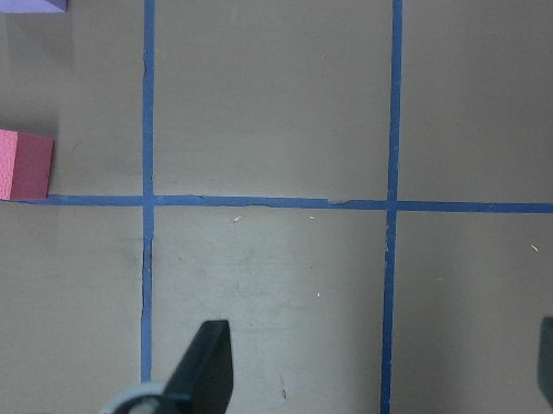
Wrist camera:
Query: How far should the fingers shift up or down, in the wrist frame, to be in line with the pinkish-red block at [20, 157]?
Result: up 2.0cm
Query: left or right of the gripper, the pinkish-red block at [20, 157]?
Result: left
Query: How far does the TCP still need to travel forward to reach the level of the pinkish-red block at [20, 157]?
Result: 29.1cm
